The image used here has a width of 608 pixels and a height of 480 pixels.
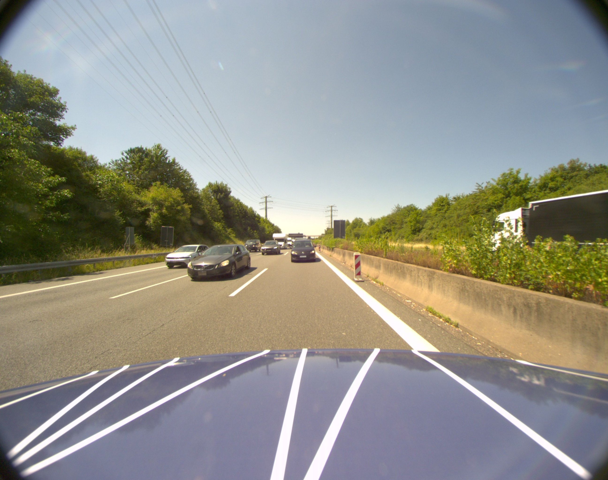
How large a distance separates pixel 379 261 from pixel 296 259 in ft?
24.7

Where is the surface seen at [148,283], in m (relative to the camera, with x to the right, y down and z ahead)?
(-6.72, 1.76, 9.14)

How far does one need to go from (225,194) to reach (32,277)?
169 ft

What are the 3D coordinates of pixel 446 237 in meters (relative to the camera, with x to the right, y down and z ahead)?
(24.01, -0.85, 36.40)

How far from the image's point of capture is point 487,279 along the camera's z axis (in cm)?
331

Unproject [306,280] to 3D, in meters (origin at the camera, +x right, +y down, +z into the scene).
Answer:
(0.05, 1.57, 8.87)

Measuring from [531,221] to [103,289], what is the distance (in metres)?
23.1

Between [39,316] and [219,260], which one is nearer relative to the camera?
[39,316]

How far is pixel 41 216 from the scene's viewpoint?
40.4 feet

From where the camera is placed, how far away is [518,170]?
1205 inches

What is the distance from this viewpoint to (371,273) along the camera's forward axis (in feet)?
26.4

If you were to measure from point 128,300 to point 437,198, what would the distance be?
5270 cm

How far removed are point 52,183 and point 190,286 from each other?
47.0ft

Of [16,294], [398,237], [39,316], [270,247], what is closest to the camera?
[39,316]

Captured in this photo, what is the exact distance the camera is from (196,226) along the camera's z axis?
40.4 meters

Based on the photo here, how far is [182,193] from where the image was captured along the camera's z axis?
2846 cm

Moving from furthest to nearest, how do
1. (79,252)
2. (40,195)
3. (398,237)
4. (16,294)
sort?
(398,237) > (79,252) > (40,195) > (16,294)

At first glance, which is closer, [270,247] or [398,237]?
[270,247]

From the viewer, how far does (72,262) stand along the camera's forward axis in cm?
1197

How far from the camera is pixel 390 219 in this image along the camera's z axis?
65.0 metres

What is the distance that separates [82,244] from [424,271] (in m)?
22.5

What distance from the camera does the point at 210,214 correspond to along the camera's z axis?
45.9 meters

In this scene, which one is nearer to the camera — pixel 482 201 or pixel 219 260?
pixel 219 260
